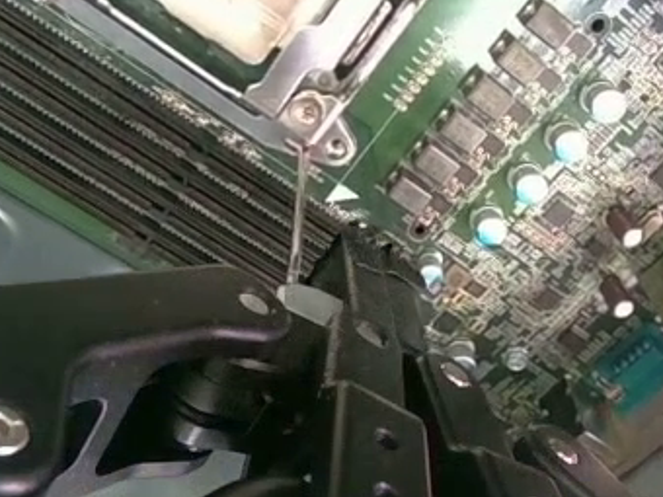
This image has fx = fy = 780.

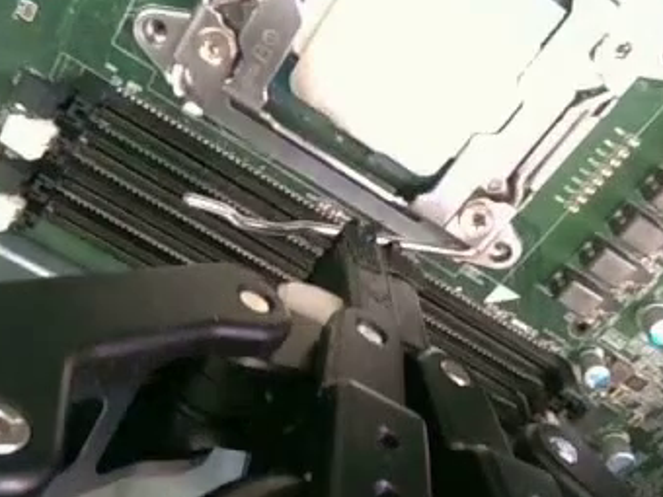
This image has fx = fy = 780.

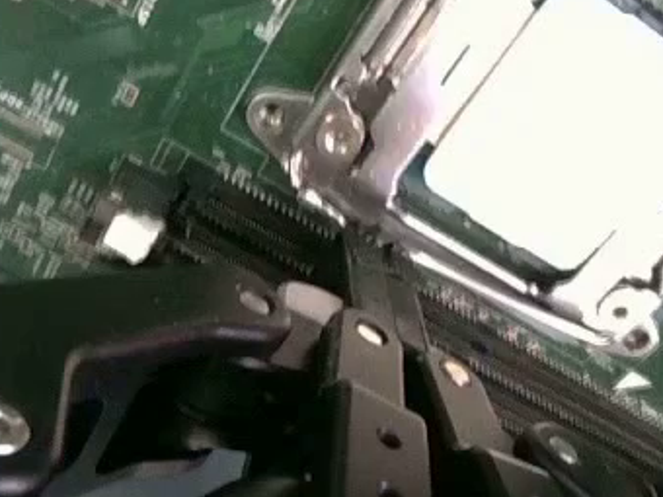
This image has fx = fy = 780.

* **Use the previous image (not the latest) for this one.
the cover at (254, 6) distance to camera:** 16.0 centimeters.
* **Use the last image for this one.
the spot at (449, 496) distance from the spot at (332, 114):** 7.4 centimeters.
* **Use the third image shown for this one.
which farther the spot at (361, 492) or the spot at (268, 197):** The spot at (268, 197).
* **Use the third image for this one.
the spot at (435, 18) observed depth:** 13.6 centimeters.
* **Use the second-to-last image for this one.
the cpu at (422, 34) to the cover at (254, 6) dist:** 3.4 centimeters.
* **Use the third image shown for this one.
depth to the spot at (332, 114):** 14.5 centimeters.
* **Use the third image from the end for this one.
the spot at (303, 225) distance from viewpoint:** 21.1 centimeters.
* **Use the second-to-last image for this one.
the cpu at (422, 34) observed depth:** 15.9 centimeters.
